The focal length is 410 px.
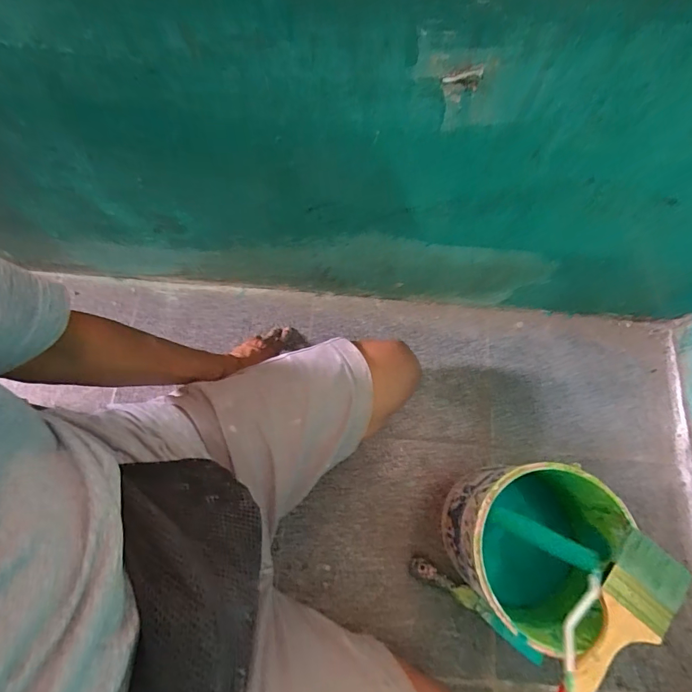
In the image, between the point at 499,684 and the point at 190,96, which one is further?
the point at 499,684

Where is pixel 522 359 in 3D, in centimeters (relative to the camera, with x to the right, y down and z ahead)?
(30.3, 2.1, 70.5)

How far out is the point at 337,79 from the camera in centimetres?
33.1

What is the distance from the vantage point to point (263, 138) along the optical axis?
0.393m

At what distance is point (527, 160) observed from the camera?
381mm

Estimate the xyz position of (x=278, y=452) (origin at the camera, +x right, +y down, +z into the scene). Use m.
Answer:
(-0.074, 0.115, 0.462)

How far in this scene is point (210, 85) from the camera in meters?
0.342

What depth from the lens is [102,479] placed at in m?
0.320

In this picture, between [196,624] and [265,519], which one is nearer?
[196,624]

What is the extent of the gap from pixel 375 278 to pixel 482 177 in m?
0.282

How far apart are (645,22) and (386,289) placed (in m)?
0.474

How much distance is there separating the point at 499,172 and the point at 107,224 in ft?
1.680

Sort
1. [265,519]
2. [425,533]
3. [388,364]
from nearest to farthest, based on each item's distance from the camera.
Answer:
[265,519], [388,364], [425,533]

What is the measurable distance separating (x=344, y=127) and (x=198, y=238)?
0.991ft

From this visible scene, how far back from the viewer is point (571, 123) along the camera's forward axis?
0.337 meters

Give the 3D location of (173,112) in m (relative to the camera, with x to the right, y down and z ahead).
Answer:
(-0.160, -0.217, 0.369)

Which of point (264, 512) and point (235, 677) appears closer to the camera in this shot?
point (235, 677)

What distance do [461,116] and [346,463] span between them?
0.501m

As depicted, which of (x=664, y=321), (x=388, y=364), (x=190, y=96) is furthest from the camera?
(x=664, y=321)

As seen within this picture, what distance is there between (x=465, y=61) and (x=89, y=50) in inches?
11.44

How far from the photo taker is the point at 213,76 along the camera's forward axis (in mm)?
334

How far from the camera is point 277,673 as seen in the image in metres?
0.427

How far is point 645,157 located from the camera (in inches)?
14.29
